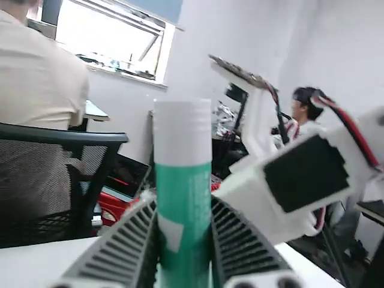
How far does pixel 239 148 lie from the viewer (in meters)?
2.156

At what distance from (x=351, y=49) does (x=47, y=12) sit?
7.208ft

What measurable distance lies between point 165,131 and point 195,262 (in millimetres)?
53

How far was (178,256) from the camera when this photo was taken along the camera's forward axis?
0.347 ft

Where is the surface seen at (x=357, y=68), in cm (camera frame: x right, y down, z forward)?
(128.2, -59.1, 211.2)

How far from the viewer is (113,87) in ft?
6.615

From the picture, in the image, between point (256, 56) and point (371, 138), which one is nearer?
point (371, 138)

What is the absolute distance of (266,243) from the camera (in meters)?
0.093

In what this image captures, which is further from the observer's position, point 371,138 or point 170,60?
point 170,60

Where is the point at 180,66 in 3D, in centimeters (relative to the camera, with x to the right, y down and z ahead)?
(-9.9, -64.1, 225.2)

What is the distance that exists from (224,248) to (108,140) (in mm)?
580

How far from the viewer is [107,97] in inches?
79.24

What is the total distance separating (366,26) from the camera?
6.804 feet

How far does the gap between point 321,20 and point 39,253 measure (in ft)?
8.863

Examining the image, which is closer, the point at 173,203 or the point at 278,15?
the point at 173,203

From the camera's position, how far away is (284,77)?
2.661 metres

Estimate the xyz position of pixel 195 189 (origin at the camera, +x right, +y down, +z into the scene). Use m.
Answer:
(0.001, 0.017, 0.101)

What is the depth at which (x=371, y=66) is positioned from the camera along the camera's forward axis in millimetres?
2023

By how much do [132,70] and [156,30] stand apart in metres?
0.367

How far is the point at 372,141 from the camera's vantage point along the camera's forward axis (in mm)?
114

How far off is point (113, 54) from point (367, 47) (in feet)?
6.307
